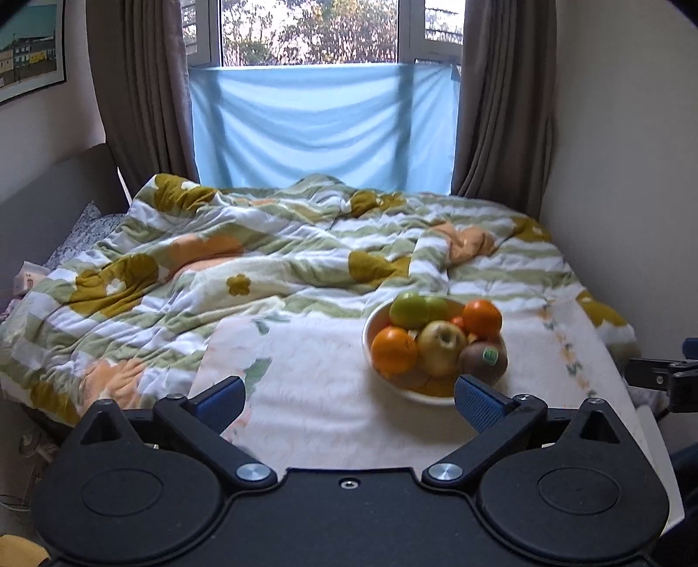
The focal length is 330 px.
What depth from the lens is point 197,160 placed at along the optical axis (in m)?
1.385

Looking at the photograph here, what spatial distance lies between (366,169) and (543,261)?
95.1 centimetres

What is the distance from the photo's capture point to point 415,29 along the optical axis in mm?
1048

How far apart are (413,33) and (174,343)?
153.0cm

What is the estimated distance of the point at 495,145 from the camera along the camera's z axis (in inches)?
47.87

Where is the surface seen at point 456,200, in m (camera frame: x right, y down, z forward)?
(0.454, -0.440, 1.276)

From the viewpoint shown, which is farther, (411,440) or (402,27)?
(402,27)

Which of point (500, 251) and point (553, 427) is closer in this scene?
point (553, 427)

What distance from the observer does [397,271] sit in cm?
82.5

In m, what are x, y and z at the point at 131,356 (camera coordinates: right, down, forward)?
(-0.533, 0.127, 0.660)

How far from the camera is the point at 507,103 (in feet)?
3.580

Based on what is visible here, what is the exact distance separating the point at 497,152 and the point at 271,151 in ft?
3.490

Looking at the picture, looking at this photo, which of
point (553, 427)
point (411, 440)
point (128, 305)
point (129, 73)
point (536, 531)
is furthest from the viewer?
point (129, 73)

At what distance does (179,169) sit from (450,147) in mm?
1317

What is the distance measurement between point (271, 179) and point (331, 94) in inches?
20.46

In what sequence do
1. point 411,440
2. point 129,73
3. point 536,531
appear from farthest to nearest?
point 129,73 > point 411,440 > point 536,531

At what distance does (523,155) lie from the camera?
1233mm

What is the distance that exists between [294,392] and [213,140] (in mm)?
1474

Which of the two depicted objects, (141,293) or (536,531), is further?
(141,293)

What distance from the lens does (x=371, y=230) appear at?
1.075 meters

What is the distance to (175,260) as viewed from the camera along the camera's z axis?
87.0cm

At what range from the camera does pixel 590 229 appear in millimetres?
939

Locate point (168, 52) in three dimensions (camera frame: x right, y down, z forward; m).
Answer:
(-0.752, -1.047, 0.886)
